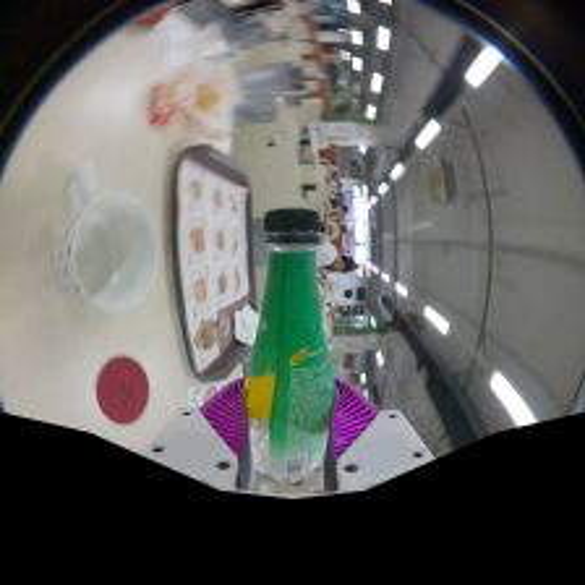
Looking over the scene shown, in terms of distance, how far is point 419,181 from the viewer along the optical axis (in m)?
4.30

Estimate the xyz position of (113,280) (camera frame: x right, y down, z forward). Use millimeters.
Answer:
(-178, -10, 172)

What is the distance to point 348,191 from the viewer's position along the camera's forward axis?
20.976 feet

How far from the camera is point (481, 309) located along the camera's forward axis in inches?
105.27

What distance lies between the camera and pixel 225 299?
46.1 centimetres

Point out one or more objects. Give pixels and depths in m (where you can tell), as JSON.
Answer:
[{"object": "white tabletop", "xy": [105, 158]}, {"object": "green translucent plastic bottle", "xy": [291, 353], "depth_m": 0.097}, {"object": "small round red disc", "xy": [121, 390], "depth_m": 0.185}, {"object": "rectangular patterned tray", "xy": [210, 249], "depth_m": 0.396}, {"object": "clear glass mug", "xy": [105, 249]}]

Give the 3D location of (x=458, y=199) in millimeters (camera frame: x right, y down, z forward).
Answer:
(2918, -1623, 2993)

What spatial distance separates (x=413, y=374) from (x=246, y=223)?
5.76 meters

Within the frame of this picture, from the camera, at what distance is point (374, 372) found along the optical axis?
21.713ft

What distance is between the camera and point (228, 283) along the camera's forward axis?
0.47 meters

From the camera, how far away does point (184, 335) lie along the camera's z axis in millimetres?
325

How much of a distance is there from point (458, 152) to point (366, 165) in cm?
388.8

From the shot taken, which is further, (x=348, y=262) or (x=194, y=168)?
(x=348, y=262)

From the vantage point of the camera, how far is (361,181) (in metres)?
6.25

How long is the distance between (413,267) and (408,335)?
1709 mm

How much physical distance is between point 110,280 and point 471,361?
4.36 metres

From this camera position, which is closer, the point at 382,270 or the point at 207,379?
the point at 207,379
